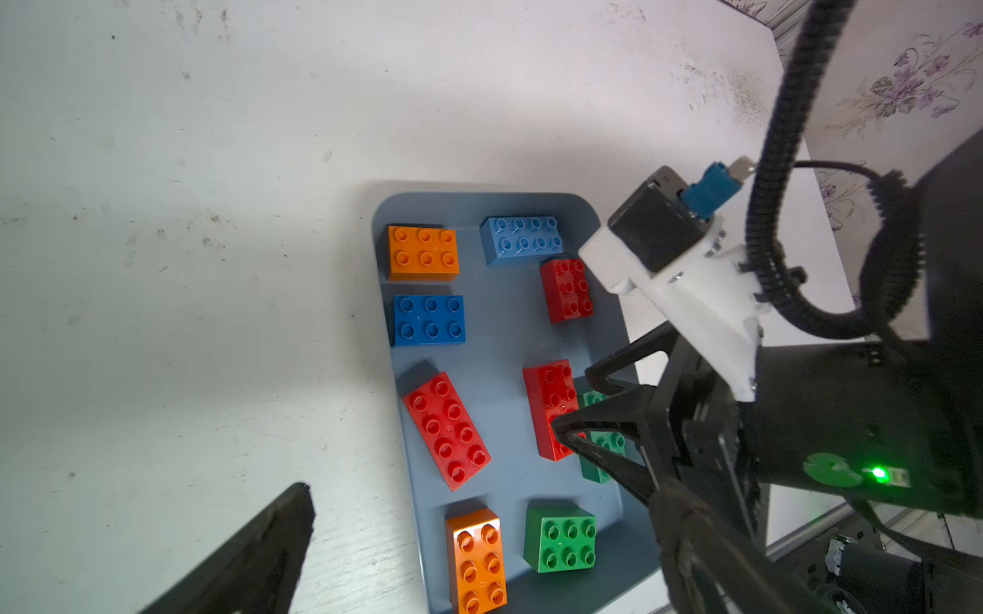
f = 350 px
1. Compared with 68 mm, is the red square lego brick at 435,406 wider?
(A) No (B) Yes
A
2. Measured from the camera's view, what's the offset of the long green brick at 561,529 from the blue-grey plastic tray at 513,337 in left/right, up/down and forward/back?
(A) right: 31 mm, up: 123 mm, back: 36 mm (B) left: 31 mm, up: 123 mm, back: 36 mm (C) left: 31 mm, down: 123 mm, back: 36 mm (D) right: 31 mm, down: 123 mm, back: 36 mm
D
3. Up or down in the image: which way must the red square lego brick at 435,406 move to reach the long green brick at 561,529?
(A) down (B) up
A
